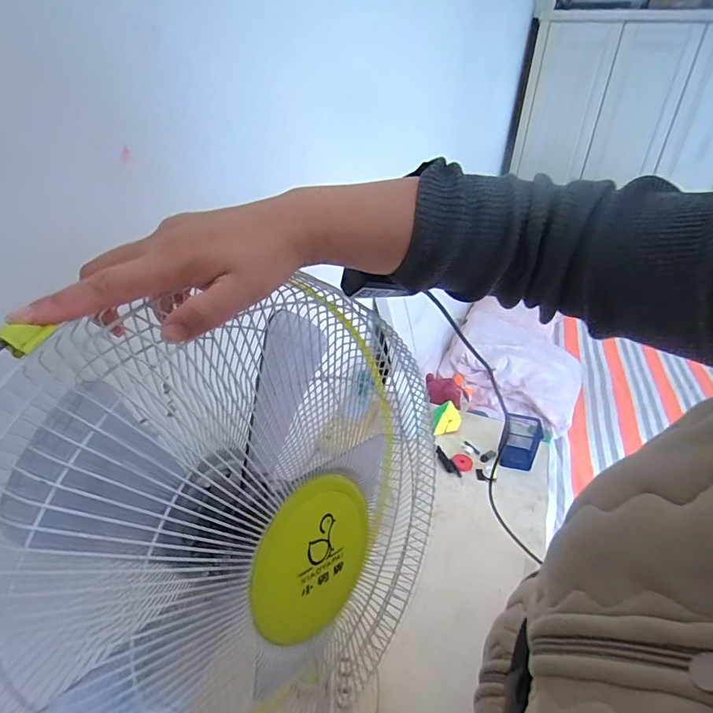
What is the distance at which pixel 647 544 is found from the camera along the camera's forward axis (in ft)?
0.74

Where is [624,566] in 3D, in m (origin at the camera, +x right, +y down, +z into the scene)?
(0.142, 0.111, 0.232)

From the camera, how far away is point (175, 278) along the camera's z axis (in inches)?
10.06

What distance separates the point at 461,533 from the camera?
2.692ft

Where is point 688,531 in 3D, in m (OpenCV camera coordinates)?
(0.160, 0.084, 0.211)

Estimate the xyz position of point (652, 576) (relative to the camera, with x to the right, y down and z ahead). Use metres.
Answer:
(0.147, 0.109, 0.218)

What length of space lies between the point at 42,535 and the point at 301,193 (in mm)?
295

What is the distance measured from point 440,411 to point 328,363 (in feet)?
2.21

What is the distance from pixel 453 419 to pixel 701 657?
88.3 centimetres

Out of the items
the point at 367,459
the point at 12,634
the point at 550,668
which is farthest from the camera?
the point at 367,459

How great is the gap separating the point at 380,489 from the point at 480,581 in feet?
1.14

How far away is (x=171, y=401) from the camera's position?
0.36m

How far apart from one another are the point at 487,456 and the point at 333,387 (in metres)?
0.63

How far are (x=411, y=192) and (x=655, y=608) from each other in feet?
0.93

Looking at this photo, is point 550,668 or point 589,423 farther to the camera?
point 589,423

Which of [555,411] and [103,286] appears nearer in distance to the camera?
[103,286]

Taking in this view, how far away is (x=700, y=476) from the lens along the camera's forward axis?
0.22m

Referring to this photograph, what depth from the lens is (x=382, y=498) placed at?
540 mm

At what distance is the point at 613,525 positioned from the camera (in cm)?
25.0

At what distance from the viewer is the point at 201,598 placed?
1.293ft

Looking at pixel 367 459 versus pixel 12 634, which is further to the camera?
pixel 367 459

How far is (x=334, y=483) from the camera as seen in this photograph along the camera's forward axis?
0.36m

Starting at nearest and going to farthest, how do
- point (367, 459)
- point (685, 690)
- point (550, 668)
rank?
point (685, 690)
point (550, 668)
point (367, 459)
